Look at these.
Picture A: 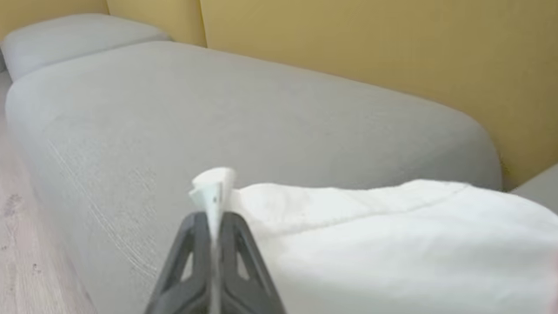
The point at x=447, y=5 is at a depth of 28 in.
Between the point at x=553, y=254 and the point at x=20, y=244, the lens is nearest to the point at x=553, y=254.
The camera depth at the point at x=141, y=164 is 22 in.
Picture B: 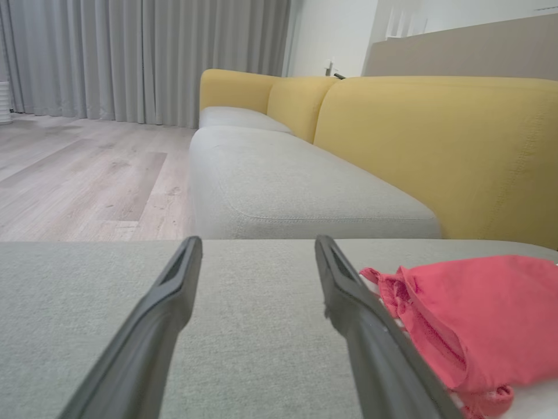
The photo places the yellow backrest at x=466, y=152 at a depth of 29 in.
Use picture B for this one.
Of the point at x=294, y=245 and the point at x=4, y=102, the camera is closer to the point at x=294, y=245.
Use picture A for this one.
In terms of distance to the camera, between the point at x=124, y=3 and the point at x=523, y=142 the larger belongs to the point at x=124, y=3.
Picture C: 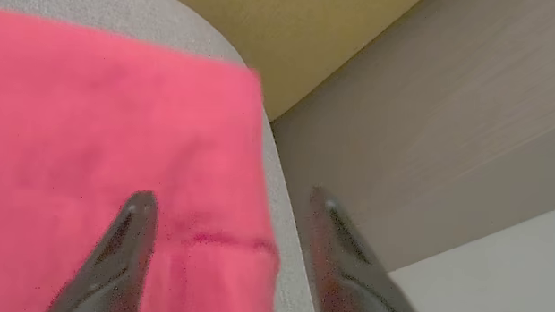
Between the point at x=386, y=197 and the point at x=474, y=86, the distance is 6 in.
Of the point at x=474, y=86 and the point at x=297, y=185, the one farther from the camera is the point at x=297, y=185.
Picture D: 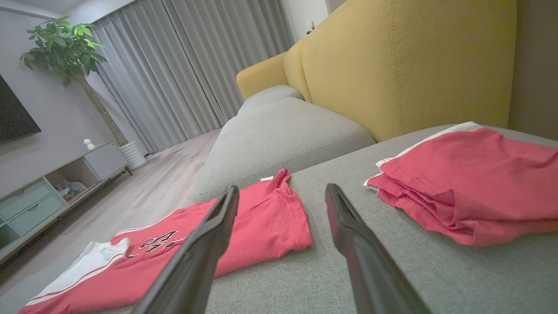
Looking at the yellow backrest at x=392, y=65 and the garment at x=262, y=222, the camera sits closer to the garment.
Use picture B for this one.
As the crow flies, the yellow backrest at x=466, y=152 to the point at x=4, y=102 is 131 in.
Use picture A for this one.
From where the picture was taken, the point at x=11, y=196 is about 48 in away.
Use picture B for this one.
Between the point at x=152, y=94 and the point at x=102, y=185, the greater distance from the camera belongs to the point at x=152, y=94.
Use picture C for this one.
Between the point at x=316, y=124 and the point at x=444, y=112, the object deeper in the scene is the point at x=316, y=124.
